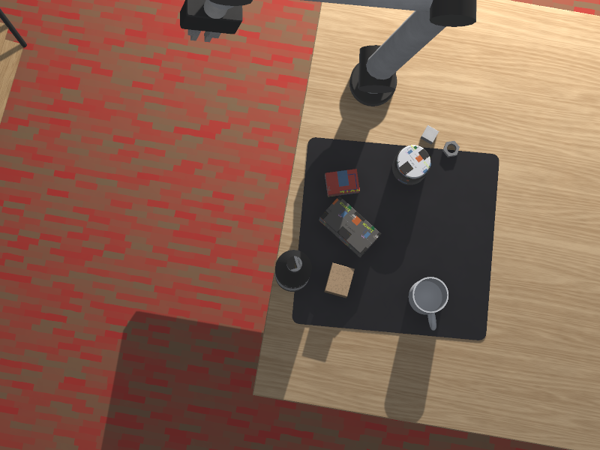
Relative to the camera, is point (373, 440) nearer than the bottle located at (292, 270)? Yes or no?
No.
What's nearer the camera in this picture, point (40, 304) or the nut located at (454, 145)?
The nut located at (454, 145).
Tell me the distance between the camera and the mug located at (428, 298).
2.97 metres.
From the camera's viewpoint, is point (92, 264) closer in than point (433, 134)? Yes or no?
No.
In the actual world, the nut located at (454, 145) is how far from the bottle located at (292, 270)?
0.55 metres.
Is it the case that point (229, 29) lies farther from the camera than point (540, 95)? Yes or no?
No.
